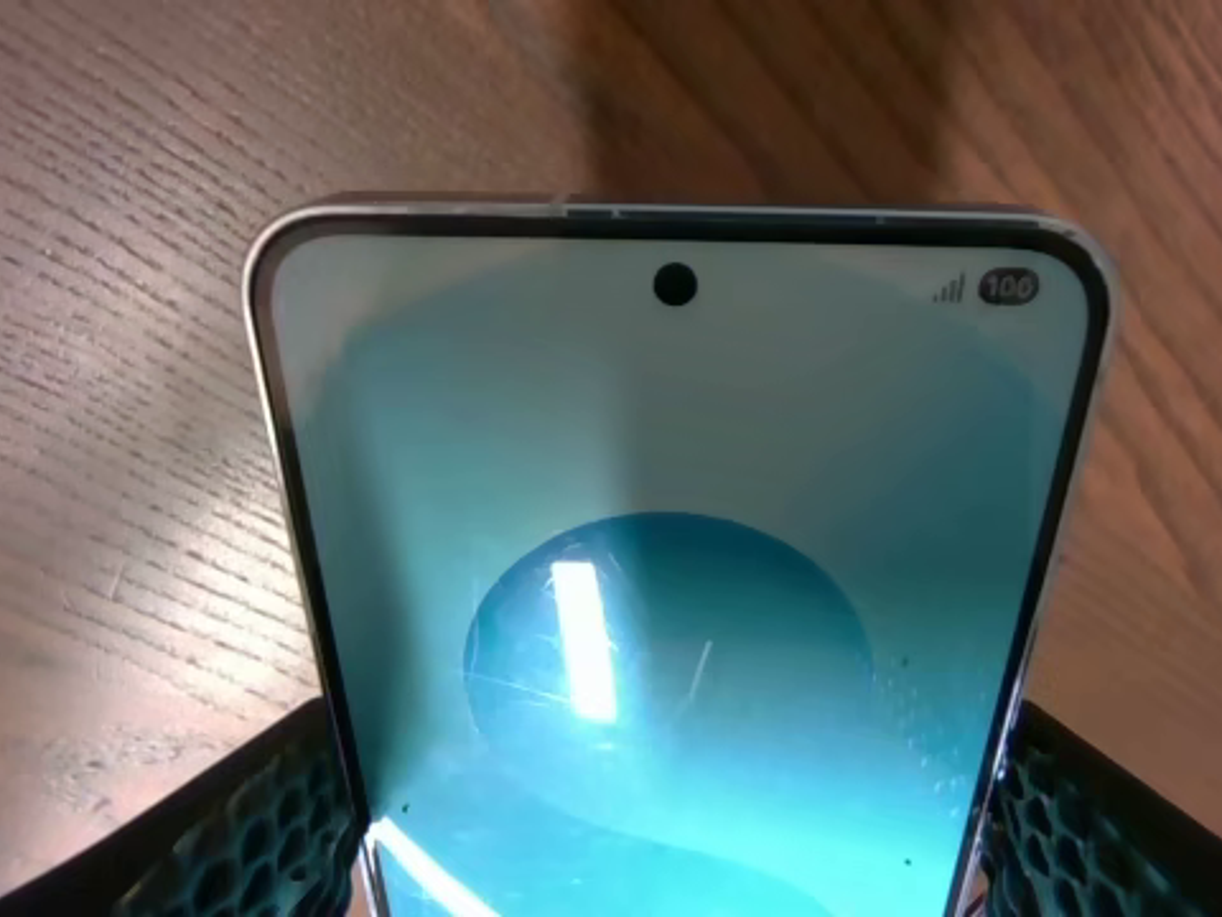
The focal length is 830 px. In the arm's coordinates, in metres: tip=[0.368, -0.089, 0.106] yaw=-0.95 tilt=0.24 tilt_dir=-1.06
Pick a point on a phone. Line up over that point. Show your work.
Phone: at (678, 434)
Going straight down, the gripper lands at: (649, 752)
Offset right in the image: about 0.001 m
Offset up in the image: about 0.043 m
Image right, in the arm's axes = (cos(yaw), sin(yaw)) = (cos(-0.95), sin(-0.95)) = (0.582, -0.813)
Image up, in the arm's axes = (-sin(yaw), cos(yaw)) = (0.813, 0.582)
Move = offset right * image right + offset up * image up = 0.001 * (0.582, -0.813) + 0.043 * (0.813, 0.582) = (0.036, 0.024) m
Goal = tip + move = (0.368, -0.089) + (0.036, 0.024) = (0.404, -0.065) m
Length of the move = sqrt(0.036^2 + 0.024^2) = 0.043 m
Lined up to begin with (within 0.02 m)? 0.043 >= 0.02, so no
